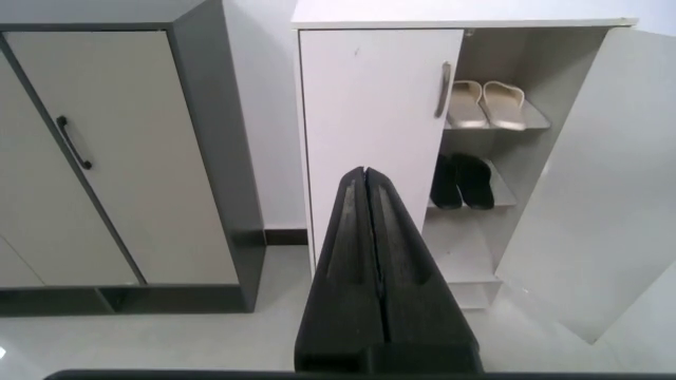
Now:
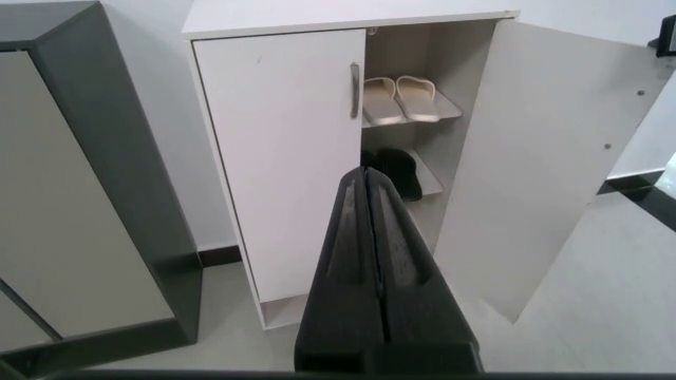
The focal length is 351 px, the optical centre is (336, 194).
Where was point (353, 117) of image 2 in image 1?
[437, 117]
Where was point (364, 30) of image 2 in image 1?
[462, 30]
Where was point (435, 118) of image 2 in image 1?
[521, 127]
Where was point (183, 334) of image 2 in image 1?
[243, 300]
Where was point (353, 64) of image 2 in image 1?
[445, 64]
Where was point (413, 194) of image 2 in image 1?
[484, 204]
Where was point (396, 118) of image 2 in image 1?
[479, 123]
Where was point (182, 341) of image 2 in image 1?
[242, 307]
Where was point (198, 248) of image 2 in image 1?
[265, 226]
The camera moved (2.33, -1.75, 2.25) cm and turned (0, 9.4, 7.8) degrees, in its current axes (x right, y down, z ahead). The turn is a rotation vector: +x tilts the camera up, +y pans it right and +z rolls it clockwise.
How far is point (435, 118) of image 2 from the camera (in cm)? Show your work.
In image 1: (521, 127)
Lens distortion: small
Corrected for the turn = (521, 127) rotated by (0, -9.4, -7.8) degrees = (443, 112)
Parallax in x = 443 - 435 = 8 px, too small to triangulate
Depth by eye: about 62.9 cm
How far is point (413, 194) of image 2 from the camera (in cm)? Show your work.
In image 1: (484, 204)
Lens distortion: small
Corrected for the turn = (484, 204) rotated by (0, -9.4, -7.8) degrees = (420, 188)
Parallax in x = 420 - 413 = 7 px, too small to triangulate
Depth by eye: about 79.0 cm
